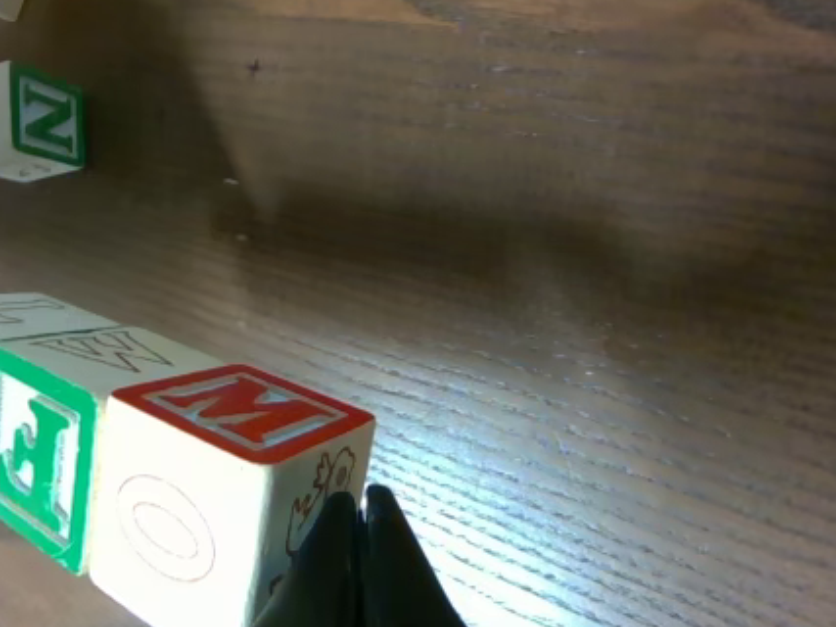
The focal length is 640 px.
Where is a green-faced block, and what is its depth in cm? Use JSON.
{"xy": [38, 408], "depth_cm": 10.3}
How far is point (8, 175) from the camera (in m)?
0.223
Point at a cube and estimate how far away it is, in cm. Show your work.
Position in the image: (20, 144)
Edge pixels: (15, 65), (19, 180)
Size in pixels = sqrt((19 - 15)^2 + (180 - 65)^2) = 115 px
Physical size ≈ 3.9 cm
Distance = focal length * physical size / size in pixels = 640 * 3.9 / 115 = 21.7 cm
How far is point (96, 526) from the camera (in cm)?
9.6
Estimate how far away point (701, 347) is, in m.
0.141
